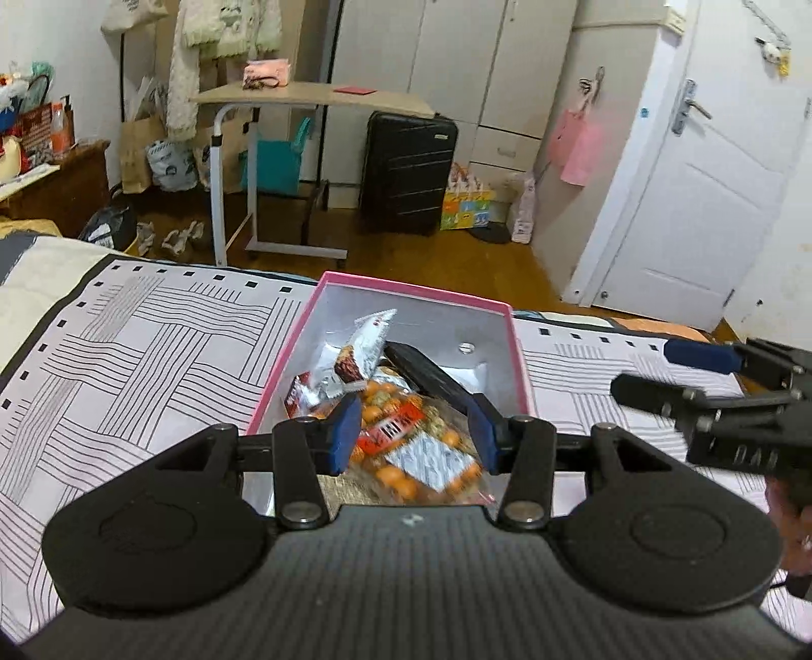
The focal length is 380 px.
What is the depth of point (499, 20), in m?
1.23
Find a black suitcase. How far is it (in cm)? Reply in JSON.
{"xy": [410, 152], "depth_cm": 138.8}
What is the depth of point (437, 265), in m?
1.49
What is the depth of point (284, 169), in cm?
130.3
